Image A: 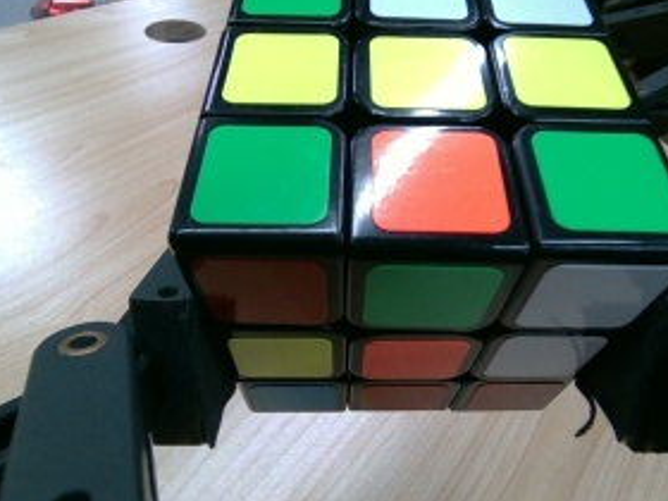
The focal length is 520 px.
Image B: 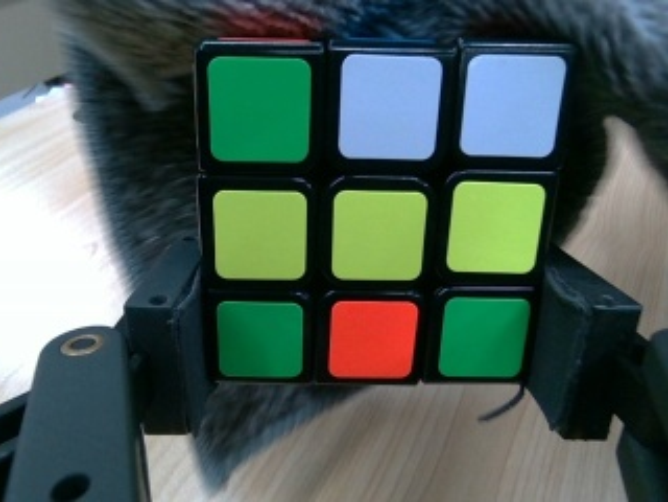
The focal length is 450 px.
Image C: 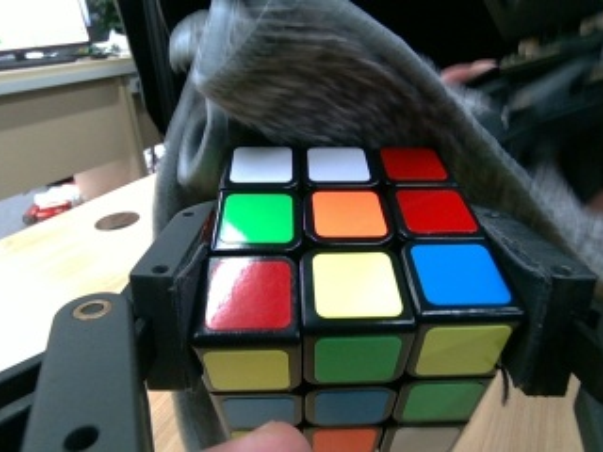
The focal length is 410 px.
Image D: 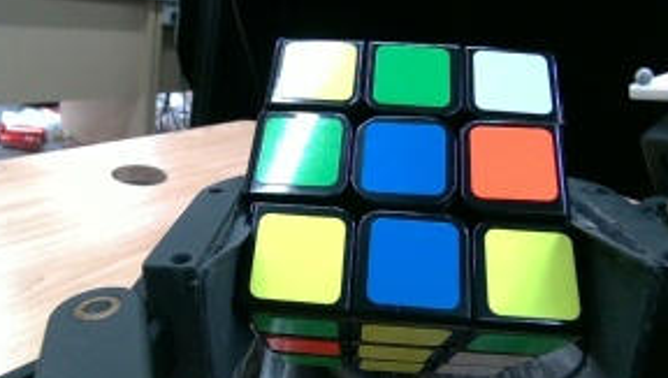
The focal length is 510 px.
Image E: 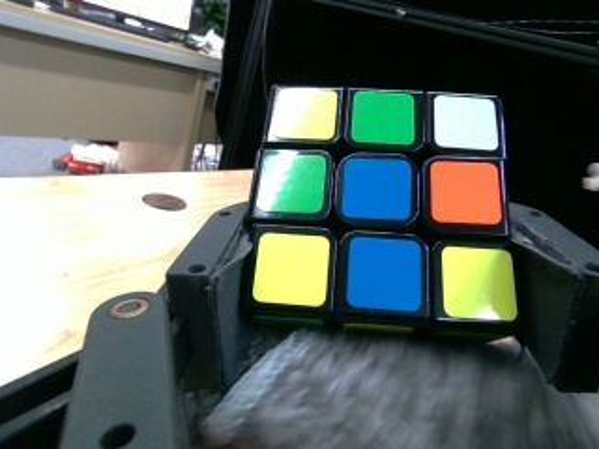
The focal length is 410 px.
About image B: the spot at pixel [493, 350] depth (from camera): 0.086 m
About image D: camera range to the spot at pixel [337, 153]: 0.093 m
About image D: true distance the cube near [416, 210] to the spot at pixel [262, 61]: 1.479 m
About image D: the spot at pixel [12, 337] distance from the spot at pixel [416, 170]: 0.263 m
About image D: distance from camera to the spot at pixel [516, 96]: 0.095 m
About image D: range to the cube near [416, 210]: 0.089 m
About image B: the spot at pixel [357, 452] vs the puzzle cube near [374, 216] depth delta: 0.079 m
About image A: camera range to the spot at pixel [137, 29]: 0.422 m
